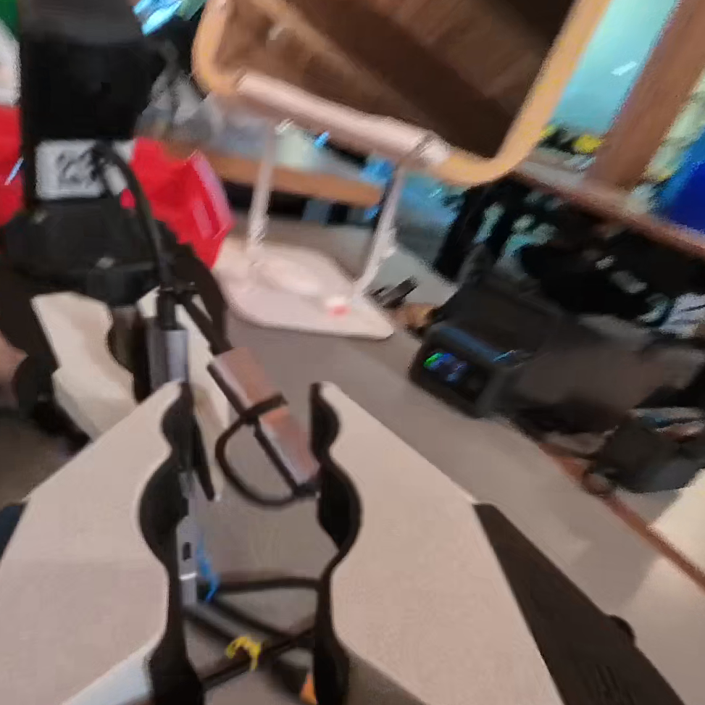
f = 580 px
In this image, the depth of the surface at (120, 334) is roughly twenty-four centimetres.
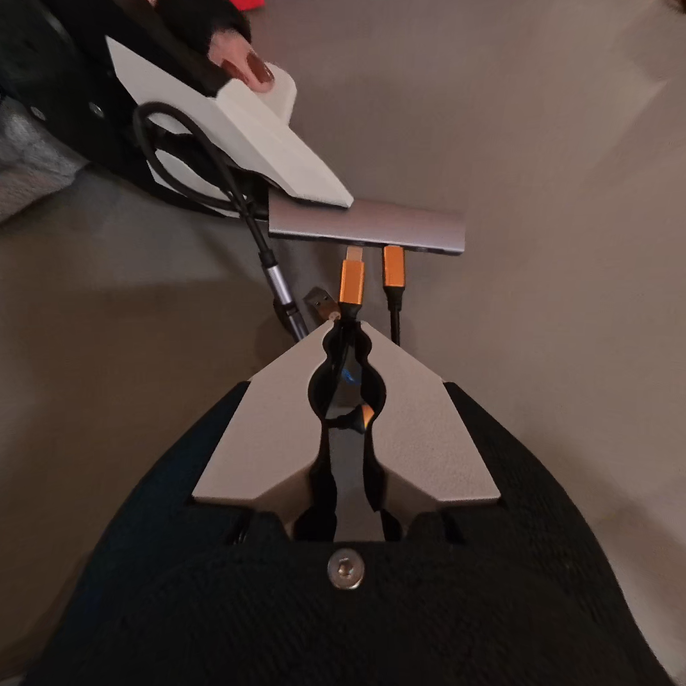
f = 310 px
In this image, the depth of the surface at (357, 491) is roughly seventeen centimetres.
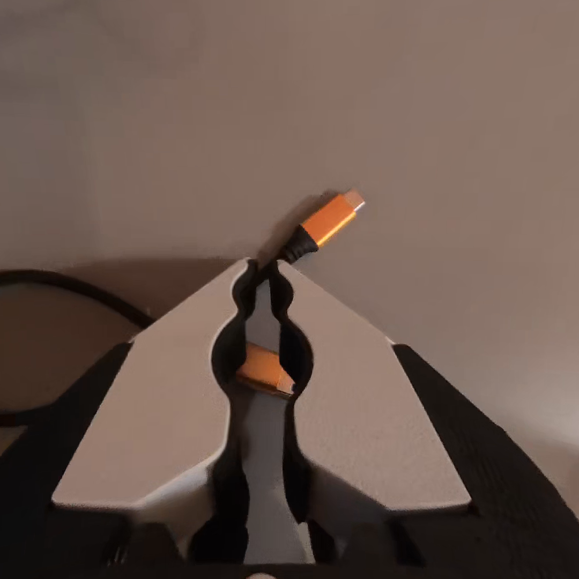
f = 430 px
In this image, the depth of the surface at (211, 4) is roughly eighteen centimetres.
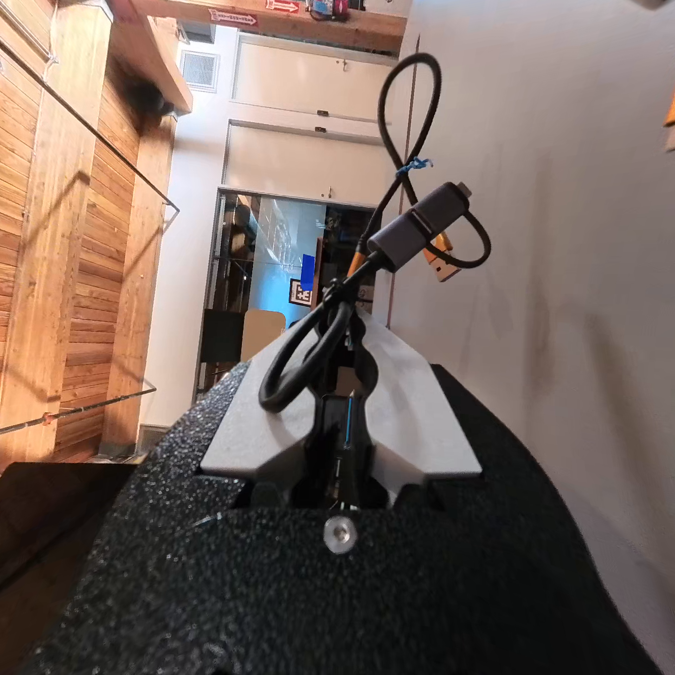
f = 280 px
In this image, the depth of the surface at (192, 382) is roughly three hundred seventy-six centimetres.
